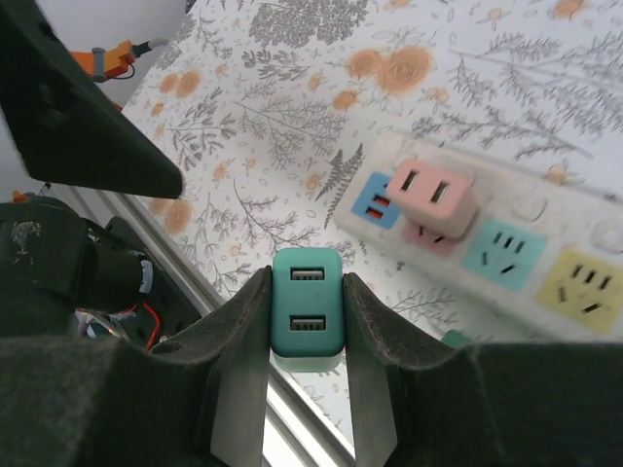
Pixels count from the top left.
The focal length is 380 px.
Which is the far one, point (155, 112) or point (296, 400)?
Point (155, 112).
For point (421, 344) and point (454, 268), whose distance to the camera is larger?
Point (454, 268).
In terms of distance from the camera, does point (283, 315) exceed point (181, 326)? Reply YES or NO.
NO.
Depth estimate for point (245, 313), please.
~9.7 cm.
